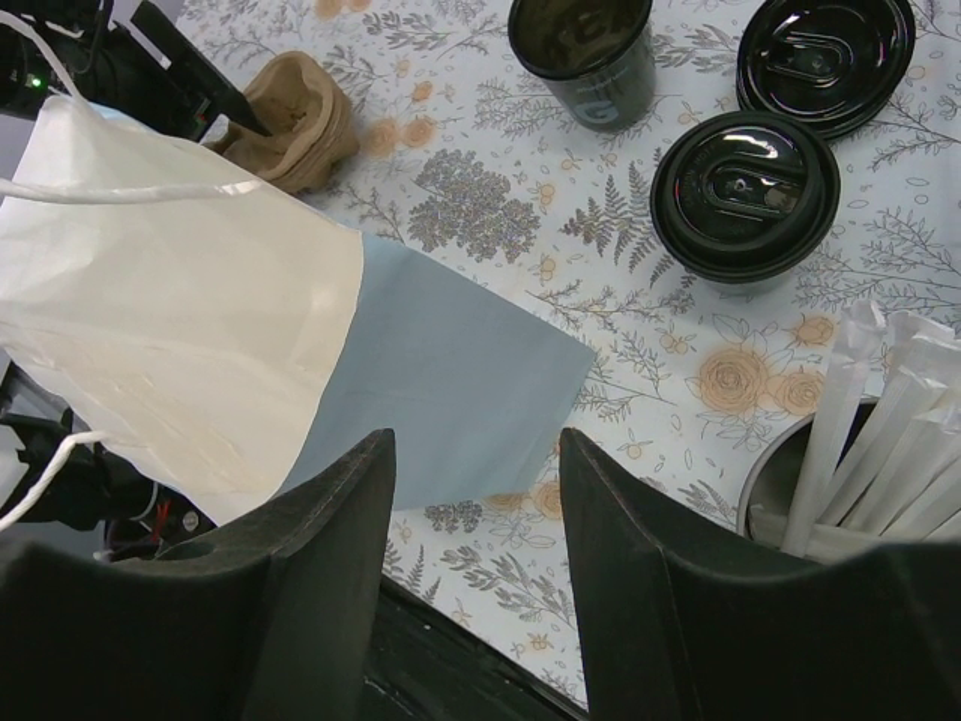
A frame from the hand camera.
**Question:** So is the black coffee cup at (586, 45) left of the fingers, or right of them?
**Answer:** Right, no doubt.

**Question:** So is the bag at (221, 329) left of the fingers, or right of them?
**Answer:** Left, no doubt.

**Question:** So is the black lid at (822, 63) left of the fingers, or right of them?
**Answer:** Right, no doubt.

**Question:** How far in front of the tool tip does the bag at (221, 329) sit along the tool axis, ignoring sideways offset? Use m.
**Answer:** Estimated 0.056 metres.

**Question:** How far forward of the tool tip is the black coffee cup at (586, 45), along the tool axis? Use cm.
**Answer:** Roughly 37.5 centimetres.

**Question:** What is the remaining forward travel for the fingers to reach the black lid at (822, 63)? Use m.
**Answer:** 0.277 metres ahead.

